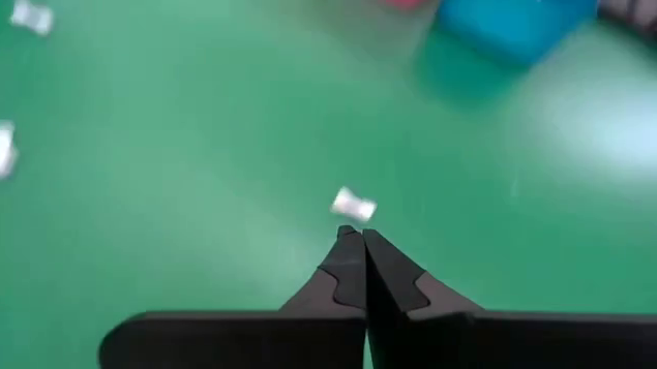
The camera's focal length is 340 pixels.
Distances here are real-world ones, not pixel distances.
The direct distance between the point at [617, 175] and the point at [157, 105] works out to 38 cm.
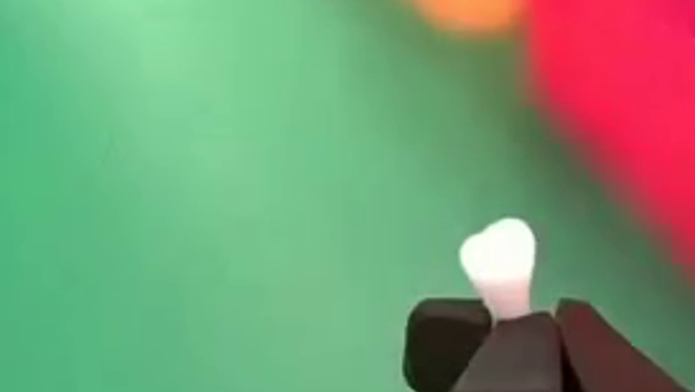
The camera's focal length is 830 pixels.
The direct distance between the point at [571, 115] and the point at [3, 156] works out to 16 cm.
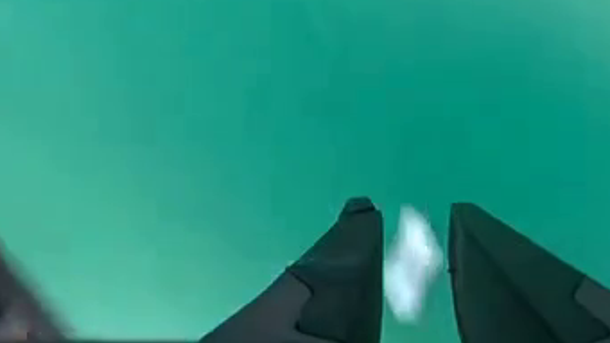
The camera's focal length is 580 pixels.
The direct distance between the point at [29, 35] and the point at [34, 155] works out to 5 cm.
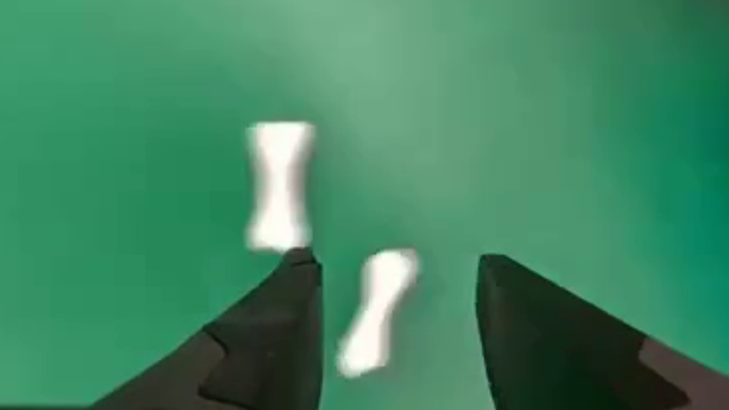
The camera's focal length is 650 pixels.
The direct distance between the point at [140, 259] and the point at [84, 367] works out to 3 cm.
